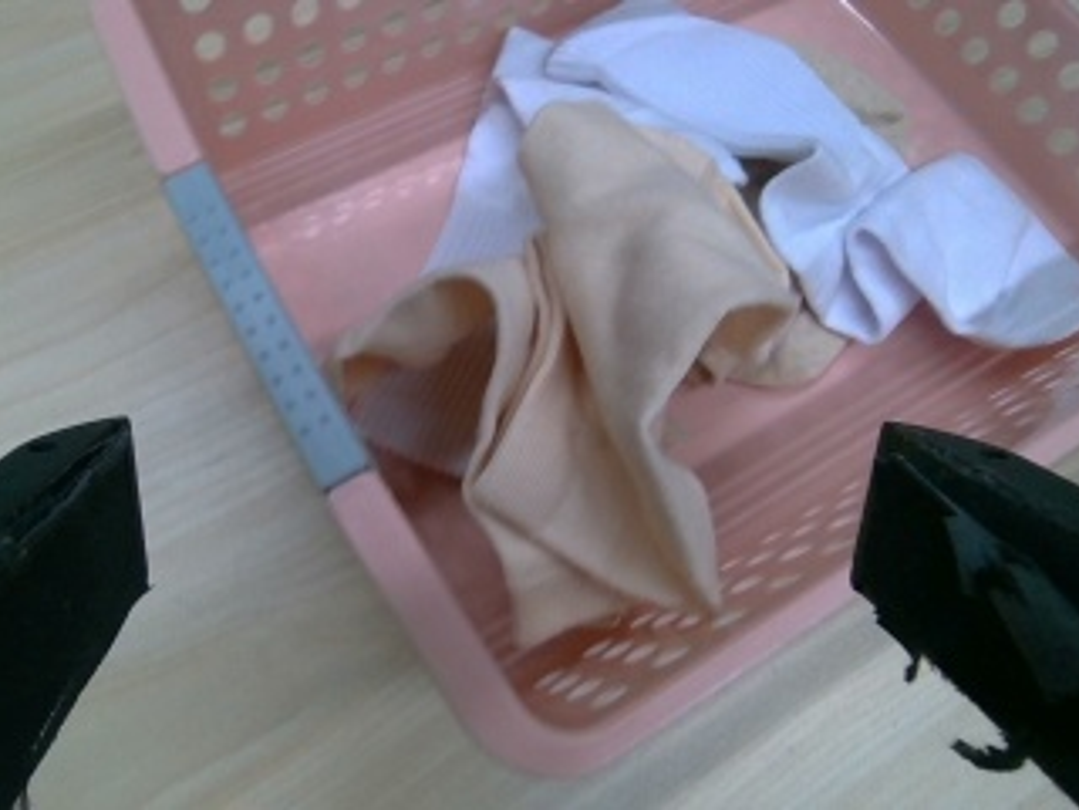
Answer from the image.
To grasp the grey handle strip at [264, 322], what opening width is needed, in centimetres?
It measures about 1.1 cm.
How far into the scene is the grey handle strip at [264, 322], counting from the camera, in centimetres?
14.9 cm or so.
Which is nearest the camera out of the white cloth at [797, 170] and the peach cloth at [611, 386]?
I'd say the peach cloth.
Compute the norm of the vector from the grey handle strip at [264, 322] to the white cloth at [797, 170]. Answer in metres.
About 0.171 m, straight-line.
